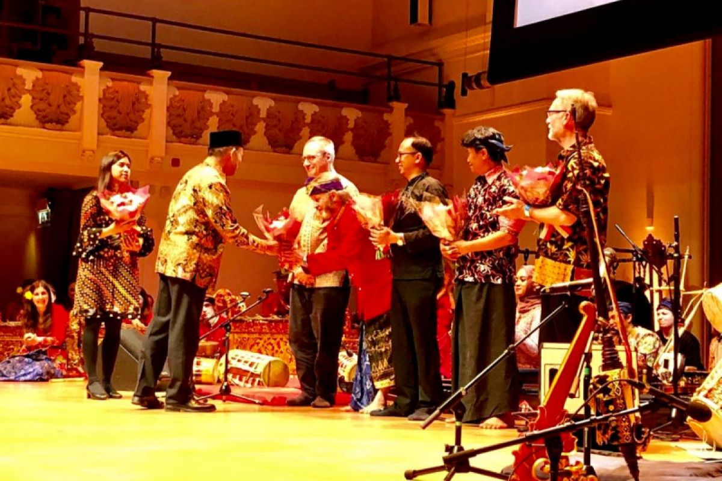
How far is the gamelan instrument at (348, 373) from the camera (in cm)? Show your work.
Edges: (348, 350), (346, 392)
Real size ≈ 30.3 cm
Size in pixels = √((348 − 346)² + (392 − 350)²) = 42 px
Focal length ≈ 1140 px
Depth = focal length × real size / size in pixels = 1140 × 30.3 / 42 = 822.4 cm
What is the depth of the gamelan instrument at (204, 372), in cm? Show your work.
Edges: (206, 357), (206, 384)
Real size ≈ 19.3 cm
Size in pixels = 384 − 357 = 27 px
Depth = focal length × real size / size in pixels = 1140 × 19.3 / 27 = 814.9 cm
